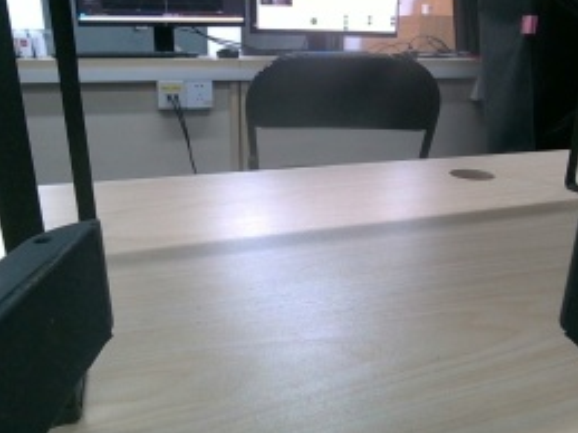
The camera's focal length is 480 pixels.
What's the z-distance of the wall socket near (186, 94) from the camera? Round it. About 150 centimetres from the camera.
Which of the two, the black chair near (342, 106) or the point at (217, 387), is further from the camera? The black chair near (342, 106) is the farther one.
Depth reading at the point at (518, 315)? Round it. It's 28 centimetres away.
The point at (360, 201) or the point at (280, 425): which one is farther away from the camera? I'd go with the point at (360, 201).
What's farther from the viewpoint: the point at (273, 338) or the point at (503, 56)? It's the point at (503, 56).
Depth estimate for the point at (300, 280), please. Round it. That's 32 centimetres.
